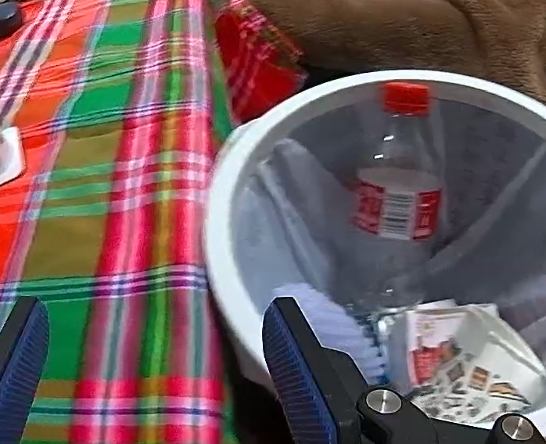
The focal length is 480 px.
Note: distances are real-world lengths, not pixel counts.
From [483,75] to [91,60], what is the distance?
38.9 cm

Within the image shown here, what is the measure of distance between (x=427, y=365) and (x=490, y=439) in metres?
0.217

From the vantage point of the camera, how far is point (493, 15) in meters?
0.456

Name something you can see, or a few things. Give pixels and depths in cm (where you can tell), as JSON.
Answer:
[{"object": "white bin", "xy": [217, 203], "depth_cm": 23.8}, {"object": "clear bottle", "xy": [397, 180]}]

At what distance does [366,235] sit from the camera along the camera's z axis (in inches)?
12.06

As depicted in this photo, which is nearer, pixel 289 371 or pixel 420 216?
pixel 289 371

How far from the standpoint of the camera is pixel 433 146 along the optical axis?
332 mm

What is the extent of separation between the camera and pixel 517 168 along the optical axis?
0.303 metres

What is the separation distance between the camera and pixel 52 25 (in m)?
0.439

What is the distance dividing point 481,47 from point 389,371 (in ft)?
1.159

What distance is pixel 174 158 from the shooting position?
271 millimetres

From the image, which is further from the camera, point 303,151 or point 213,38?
point 213,38

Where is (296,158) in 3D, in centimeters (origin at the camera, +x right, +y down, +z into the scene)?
(1.5, -3.9, 30.2)

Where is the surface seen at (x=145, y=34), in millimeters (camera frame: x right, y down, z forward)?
(-109, -168, 397)

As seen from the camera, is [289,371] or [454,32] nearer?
[289,371]

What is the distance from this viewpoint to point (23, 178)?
10.80 inches

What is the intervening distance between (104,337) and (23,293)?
0.180 feet

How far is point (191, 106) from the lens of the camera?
0.308m
